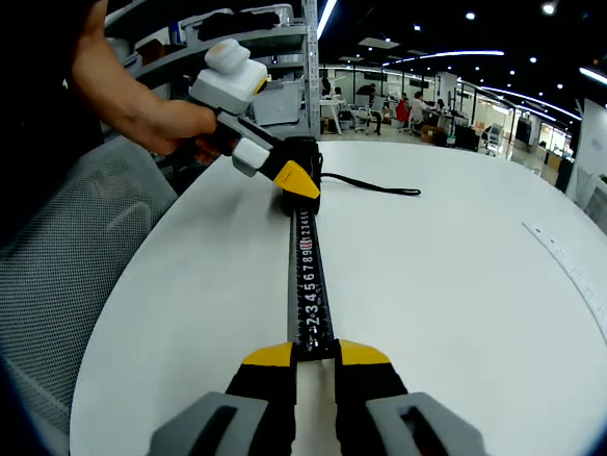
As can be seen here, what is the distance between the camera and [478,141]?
346.4cm

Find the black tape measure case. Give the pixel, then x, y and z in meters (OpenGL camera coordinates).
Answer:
(302, 163), at (-0.001, 0.071, -0.238)

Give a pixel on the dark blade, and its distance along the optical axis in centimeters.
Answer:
[310, 281], 15.5 centimeters

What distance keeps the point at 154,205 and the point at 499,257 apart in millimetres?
499

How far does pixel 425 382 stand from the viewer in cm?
9.6

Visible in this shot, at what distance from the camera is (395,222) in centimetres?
24.1

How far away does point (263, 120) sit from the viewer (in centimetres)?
114.2

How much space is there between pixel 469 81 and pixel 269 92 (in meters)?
6.13

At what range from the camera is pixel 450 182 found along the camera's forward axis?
1.112 ft

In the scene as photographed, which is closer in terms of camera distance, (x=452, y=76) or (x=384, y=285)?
(x=384, y=285)

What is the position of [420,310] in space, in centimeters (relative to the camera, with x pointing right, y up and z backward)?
(8.8, -6.3, -14.2)

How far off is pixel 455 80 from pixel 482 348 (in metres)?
6.63

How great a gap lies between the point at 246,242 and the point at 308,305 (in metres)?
0.12

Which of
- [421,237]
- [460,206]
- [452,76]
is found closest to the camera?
[421,237]

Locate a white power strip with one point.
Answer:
(578, 282)

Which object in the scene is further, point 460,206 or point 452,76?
point 452,76

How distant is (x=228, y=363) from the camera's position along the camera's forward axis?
121mm

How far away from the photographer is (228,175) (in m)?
0.41

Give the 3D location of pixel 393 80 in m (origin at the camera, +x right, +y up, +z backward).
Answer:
(2.366, 4.109, -4.706)

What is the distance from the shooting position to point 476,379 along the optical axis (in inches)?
3.35
